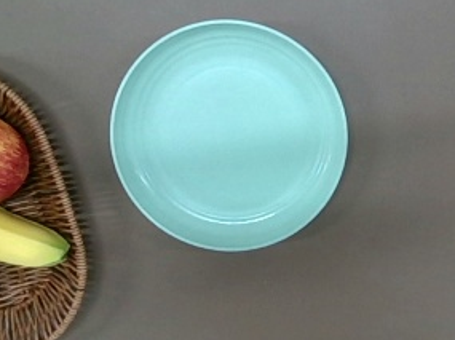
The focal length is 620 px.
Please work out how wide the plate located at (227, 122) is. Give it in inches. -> 7.8
